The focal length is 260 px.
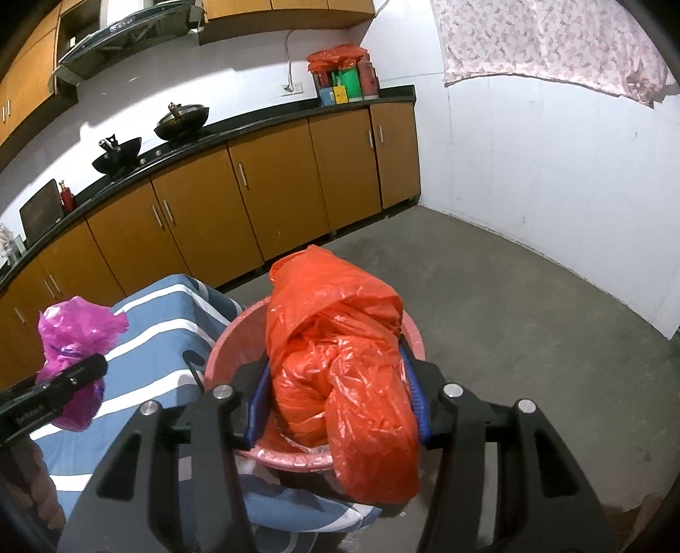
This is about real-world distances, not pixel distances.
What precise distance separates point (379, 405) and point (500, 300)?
3.511ft

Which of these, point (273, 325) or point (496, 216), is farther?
point (496, 216)

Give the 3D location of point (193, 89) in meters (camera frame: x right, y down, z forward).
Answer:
(-0.897, -1.154, 1.108)

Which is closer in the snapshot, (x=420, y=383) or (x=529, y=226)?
(x=420, y=383)

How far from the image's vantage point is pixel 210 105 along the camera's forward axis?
1.220 metres

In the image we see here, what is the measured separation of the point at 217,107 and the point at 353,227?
3.923 ft

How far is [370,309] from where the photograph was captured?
0.342 feet

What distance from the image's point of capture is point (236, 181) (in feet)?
3.509

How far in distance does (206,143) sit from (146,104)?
76.0 centimetres

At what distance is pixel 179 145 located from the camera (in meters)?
1.043

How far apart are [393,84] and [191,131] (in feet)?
4.230

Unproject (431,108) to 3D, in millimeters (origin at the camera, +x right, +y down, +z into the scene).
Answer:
(555, -1008, 1253)

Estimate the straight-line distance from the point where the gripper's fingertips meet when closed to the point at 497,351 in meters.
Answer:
0.838

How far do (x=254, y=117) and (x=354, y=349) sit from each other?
5.835 ft

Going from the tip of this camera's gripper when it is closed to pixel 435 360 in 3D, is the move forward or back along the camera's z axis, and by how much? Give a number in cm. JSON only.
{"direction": "forward", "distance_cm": 64.7}

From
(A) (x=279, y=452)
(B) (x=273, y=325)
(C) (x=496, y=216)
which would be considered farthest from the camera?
(C) (x=496, y=216)

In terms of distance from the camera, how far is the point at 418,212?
5.464 feet

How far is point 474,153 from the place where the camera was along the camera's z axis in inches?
46.63

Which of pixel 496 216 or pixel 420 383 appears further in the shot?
pixel 496 216

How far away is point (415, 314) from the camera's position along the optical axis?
37.89 inches

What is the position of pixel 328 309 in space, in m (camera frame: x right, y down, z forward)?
(-0.004, 0.012, 0.098)

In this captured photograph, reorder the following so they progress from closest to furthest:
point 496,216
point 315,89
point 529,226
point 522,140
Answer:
point 522,140
point 529,226
point 496,216
point 315,89

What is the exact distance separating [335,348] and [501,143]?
1423 millimetres

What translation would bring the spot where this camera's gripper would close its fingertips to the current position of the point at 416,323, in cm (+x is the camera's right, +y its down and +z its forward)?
(28.7, 13.2, 79.7)

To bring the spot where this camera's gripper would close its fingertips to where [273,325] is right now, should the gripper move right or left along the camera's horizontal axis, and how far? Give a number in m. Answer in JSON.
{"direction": "left", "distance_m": 0.028}

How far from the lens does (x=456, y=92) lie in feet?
3.466

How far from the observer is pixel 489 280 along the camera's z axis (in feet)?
3.356
